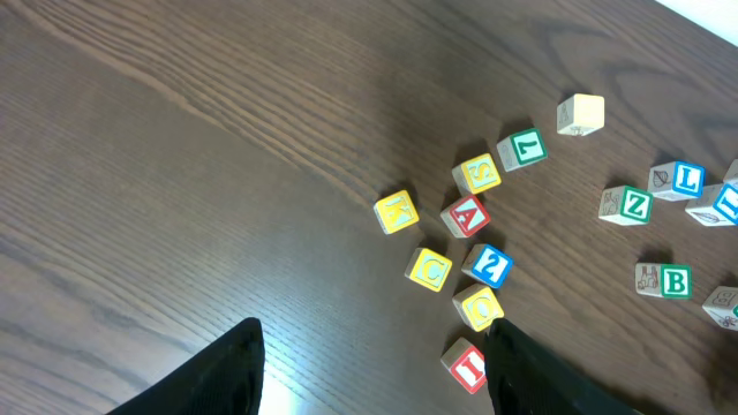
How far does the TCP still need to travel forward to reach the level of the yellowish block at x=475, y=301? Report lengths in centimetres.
Close to 18.7 centimetres.

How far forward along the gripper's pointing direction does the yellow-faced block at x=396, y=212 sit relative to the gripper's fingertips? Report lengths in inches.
Approximately 8.8 inches.

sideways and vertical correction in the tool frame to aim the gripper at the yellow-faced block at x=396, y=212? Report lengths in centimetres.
Aligning the claw with the yellow-faced block at x=396, y=212 in the tool frame takes 2.2 centimetres to the right and 7.6 centimetres down.

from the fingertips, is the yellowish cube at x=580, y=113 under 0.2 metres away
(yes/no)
No

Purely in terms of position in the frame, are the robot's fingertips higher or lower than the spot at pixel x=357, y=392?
In the frame, the robot's fingertips appear higher than the spot at pixel x=357, y=392.

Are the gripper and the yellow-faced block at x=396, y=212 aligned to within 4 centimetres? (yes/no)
No

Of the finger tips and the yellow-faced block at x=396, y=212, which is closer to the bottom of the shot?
The finger tips are closer to the bottom edge than the yellow-faced block at x=396, y=212.

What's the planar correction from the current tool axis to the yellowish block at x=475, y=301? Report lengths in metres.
The alignment correction needed for the yellowish block at x=475, y=301 in the gripper frame is 0.091 metres to the right and 0.145 metres down.

